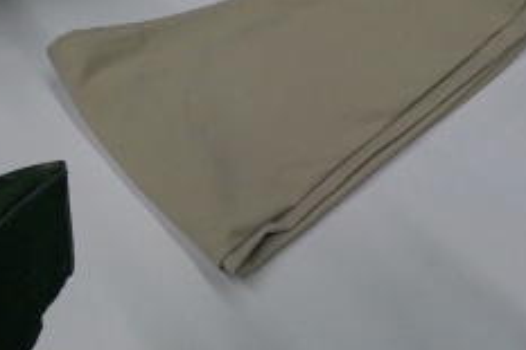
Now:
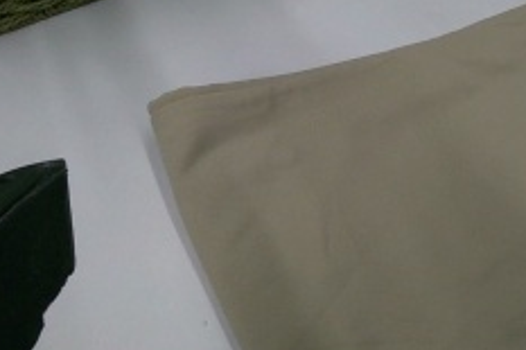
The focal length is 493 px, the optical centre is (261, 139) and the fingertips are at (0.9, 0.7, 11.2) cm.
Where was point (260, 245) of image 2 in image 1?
[142, 122]
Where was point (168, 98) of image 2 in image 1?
[61, 39]
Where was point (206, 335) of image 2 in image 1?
[121, 203]
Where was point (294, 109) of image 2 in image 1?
[159, 40]
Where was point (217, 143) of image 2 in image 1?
[104, 65]
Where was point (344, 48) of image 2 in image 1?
[193, 4]
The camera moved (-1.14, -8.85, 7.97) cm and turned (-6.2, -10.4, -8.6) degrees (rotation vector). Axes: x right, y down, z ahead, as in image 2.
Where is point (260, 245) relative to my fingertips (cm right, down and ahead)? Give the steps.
In image 1: (142, 122)
Lens distortion: small
With the camera's turn undone = (142, 122) rotated by (6.2, 10.4, 8.6) degrees = (240, 59)
Shift in y = 59 - 245 = -186 px
Pixels from centre = 59 - 139 = -80 px
Depth = (focal length * move down - pixels from centre * move ahead) / shift = (493 * (-8.85) - (-80) * 7.97) / (-186) = (-4363.05 - (-637.6)) / (-186) = -3725.45 / (-186) = 20.0 cm
Right of the camera = (x - centre x) * depth / focal length = (260 - 261) * 20.0 / 493 = 0.0 cm
Down from the camera = (y - centre y) * depth / focal length = (245 - 139) * 20.0 / 493 = 4.3 cm
From the fingertips = (right, down, depth) - fingertips = (0.0, 4.3, 20.0) - (0.9, 0.7, 11.2) = (-0.9, 3.6, 8.8) cm
If I closed now, would that point be between the fingertips? no
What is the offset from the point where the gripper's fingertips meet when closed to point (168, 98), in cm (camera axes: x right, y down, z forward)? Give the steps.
In image 1: (61, 39)
Lens distortion: small
With the camera's turn undone = (61, 39) rotated by (6.2, 10.4, 8.6) degrees = (175, -33)
Shift in y = -33 - 98 = -131 px
Pixels from centre = -33 - 139 = -172 px
Depth = (focal length * move down - pixels from centre * move ahead) / shift = (493 * (-8.85) - (-172) * 7.97) / (-131) = (-4363.05 - (-1370.84)) / (-131) = -2992.21 / (-131) = 22.8 cm
Right of the camera = (x - centre x) * depth / focal length = (168 - 261) * 22.8 / 493 = -4.3 cm
Down from the camera = (y - centre y) * depth / focal length = (98 - 139) * 22.8 / 493 = -1.9 cm
From the fingertips = (right, down, depth) - fingertips = (-4.3, -1.9, 22.8) - (0.9, 0.7, 11.2) = (-5.2, -2.6, 11.6) cm
If I closed now, would that point be between the fingertips? no
